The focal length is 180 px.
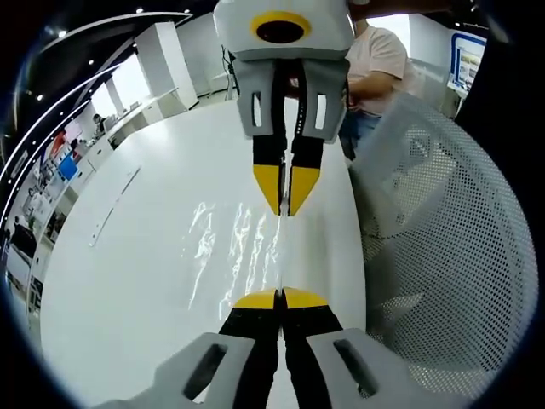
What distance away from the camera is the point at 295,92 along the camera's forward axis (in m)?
0.13

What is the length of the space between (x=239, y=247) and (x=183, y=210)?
0.14 m

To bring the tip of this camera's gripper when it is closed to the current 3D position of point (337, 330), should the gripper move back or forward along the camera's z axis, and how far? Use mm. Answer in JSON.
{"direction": "back", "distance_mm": 64}

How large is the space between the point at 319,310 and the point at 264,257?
0.470 ft

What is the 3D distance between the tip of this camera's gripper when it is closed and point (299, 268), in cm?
8.4

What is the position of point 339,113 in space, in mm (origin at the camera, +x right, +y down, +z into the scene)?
(44, -65, 111)

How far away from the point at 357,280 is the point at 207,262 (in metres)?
0.19

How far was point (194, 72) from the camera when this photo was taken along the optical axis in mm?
3557

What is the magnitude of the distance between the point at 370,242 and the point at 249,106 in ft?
0.68

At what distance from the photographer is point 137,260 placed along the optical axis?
0.773 ft

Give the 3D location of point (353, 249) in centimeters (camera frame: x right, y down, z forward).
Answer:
(9.3, 5.3, 20.3)

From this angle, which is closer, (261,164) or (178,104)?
(261,164)

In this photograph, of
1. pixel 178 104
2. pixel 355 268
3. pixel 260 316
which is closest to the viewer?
pixel 260 316

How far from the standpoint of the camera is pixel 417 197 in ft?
0.51

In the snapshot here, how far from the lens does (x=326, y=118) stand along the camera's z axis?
0.374 ft

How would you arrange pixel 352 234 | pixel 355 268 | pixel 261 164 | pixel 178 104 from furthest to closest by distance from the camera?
pixel 178 104 > pixel 352 234 > pixel 355 268 > pixel 261 164

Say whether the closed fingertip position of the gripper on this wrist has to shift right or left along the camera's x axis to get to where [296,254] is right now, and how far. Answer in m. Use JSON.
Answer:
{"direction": "right", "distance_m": 0.026}

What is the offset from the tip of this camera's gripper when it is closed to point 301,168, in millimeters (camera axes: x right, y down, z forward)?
(20, -79, 10)

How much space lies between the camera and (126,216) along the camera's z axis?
31.6 cm

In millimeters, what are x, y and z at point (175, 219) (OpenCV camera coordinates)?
(-178, 24, 281)

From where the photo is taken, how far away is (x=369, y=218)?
22.8 cm

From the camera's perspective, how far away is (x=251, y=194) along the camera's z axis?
28.9 cm

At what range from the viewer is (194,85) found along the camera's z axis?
3.81 meters

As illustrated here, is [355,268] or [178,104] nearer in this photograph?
[355,268]

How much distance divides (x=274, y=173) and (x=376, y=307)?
0.590 feet

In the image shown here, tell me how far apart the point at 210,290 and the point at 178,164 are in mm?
343

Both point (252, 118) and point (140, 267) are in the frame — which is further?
point (140, 267)
